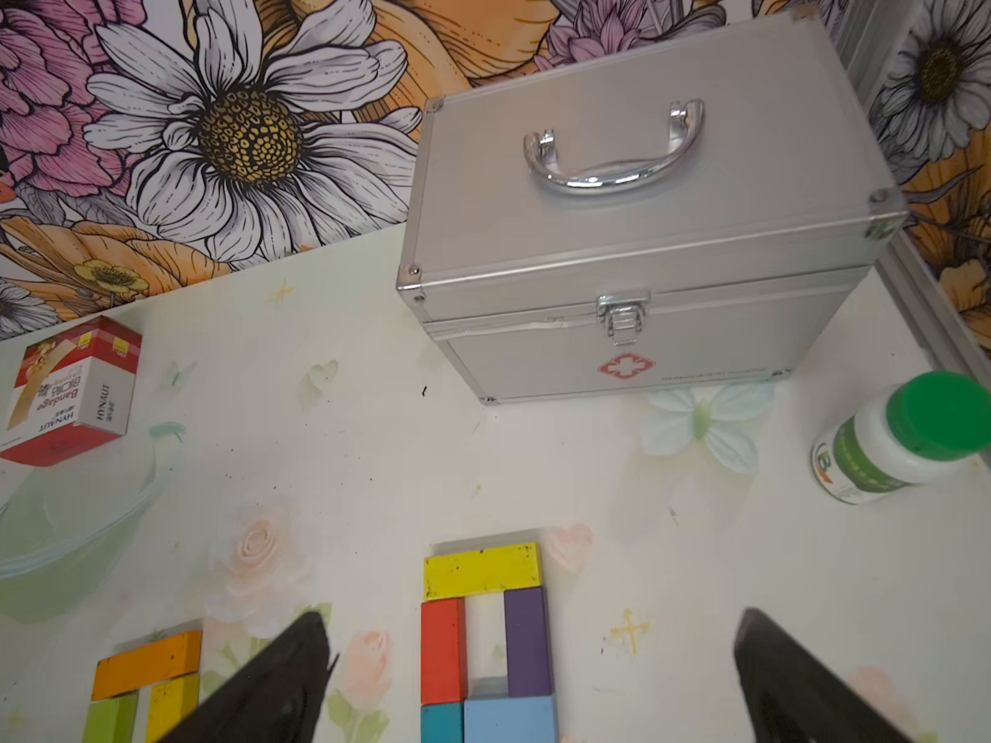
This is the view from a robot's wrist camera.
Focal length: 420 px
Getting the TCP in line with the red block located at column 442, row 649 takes 6 cm left and 20 cm down.
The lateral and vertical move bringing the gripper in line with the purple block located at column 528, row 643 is 0 cm left and 19 cm down.
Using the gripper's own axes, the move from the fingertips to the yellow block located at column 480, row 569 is 4 cm left, 17 cm down and 16 cm forward.
